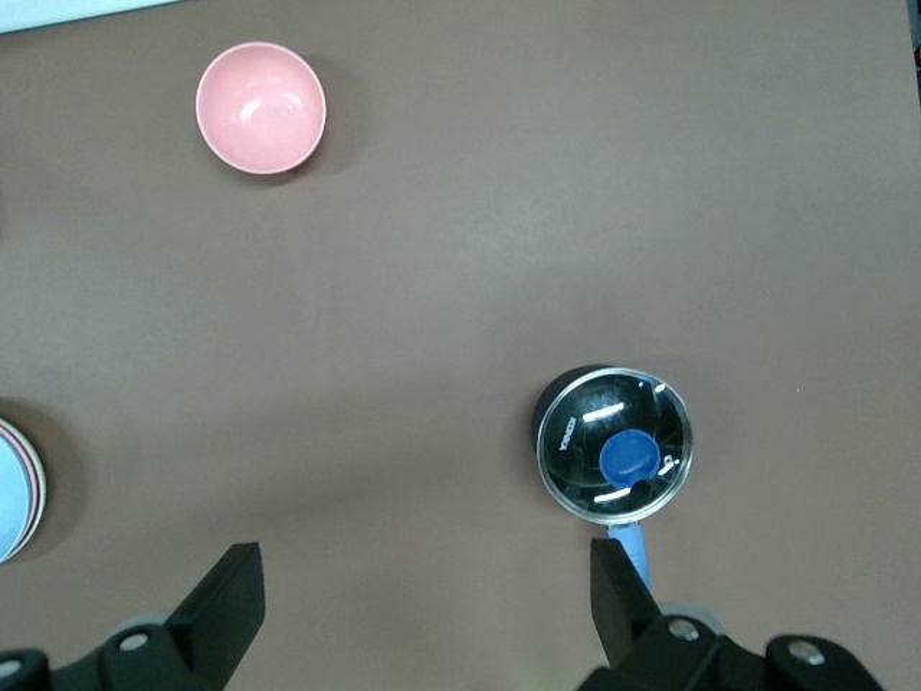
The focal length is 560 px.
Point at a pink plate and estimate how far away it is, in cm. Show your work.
Location: (261, 101)
Edges: (261, 42), (261, 173)
Size in the image = 173 - 42 = 131 px
Real size ≈ 13.6 cm
Distance = focal length × real size / size in the image = 560 × 13.6 / 131 = 58.1 cm
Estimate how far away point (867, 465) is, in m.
0.692
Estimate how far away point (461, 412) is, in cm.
67.5
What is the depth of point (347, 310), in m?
0.661
